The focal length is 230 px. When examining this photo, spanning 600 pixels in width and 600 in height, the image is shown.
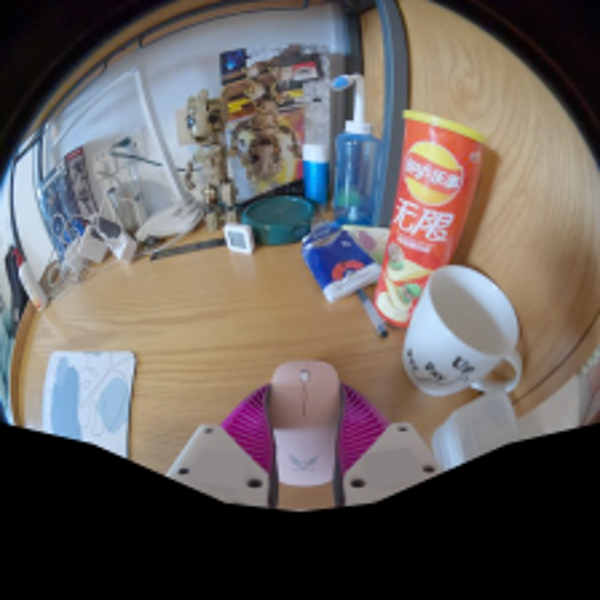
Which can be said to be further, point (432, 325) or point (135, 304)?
point (135, 304)

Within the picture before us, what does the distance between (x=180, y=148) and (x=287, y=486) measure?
1.814 ft

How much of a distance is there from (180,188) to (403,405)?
0.508 metres

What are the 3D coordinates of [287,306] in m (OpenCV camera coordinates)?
(-0.015, 0.009, 0.274)

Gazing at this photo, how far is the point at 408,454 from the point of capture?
73 mm

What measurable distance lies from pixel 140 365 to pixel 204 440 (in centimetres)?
19.7

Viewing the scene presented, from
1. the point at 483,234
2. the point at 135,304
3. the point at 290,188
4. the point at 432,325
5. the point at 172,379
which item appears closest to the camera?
the point at 432,325

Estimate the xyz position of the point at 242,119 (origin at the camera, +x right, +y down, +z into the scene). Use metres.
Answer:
(-0.104, -0.322, 0.315)

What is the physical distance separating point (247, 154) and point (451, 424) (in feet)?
1.600

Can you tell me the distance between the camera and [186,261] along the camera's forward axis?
1.137 ft

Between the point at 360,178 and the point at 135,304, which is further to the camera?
the point at 360,178

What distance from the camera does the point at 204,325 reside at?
258 millimetres

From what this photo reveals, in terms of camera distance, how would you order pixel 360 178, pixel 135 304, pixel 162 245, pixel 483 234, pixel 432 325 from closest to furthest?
pixel 432 325
pixel 483 234
pixel 135 304
pixel 360 178
pixel 162 245

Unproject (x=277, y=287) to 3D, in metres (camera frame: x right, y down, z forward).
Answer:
(-0.030, -0.014, 0.296)

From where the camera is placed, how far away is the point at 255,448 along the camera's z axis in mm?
83

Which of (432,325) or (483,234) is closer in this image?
(432,325)

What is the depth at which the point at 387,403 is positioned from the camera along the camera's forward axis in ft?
0.622

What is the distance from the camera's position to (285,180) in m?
0.421

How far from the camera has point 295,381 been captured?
143mm

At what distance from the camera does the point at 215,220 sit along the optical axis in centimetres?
39.4

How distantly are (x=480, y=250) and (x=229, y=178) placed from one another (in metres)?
0.394

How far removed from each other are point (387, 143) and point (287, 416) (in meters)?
0.338

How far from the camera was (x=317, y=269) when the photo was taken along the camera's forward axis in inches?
11.57
